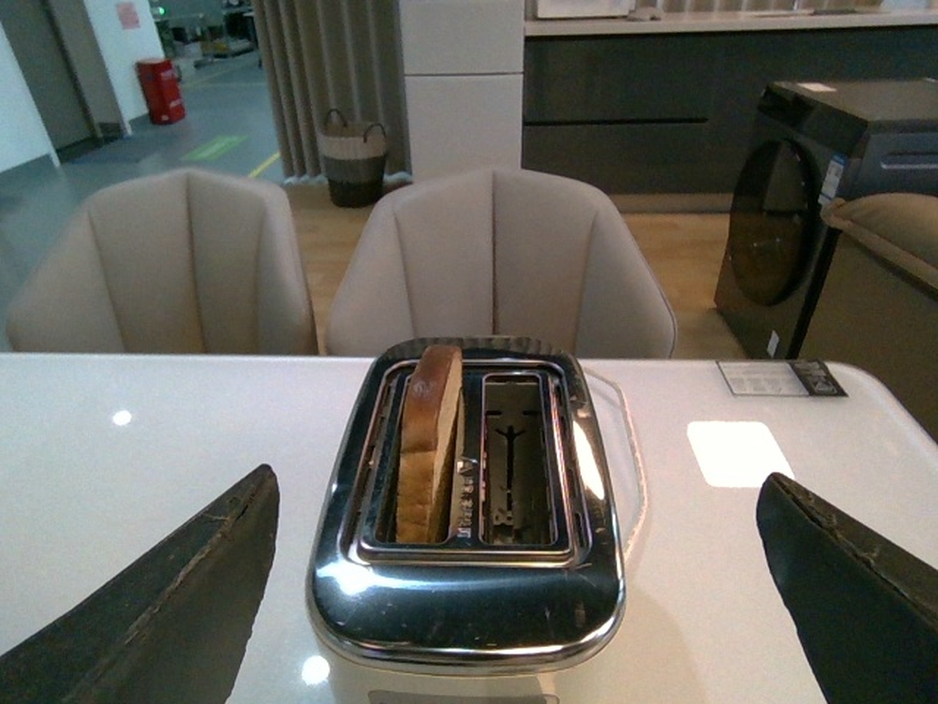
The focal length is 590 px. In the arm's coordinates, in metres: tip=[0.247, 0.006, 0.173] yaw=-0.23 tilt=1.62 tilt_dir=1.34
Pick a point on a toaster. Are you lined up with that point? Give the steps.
Toaster: at (469, 574)
Going straight down, the gripper lands: below the picture
Gap right in the picture ≈ -0.012 m
Gap up in the picture ≈ 0.116 m
Picture right, in the arm's axes = (cos(yaw), sin(yaw)) = (cos(-0.23), sin(-0.23)) = (0.974, -0.228)
Picture up, in the arm's axes = (-sin(yaw), cos(yaw)) = (0.228, 0.974)
Move = gap right × picture right + gap up × picture up = -0.012 × (0.974, -0.228) + 0.116 × (0.228, 0.974) = (0.015, 0.116) m
Target = tip + move = (0.247, 0.006) + (0.015, 0.116) = (0.262, 0.122) m
Distance to move = √(0.015² + 0.116²) = 0.117 m
Lined up (within 0.02 m)? 0.117 ≥ 0.02, so no
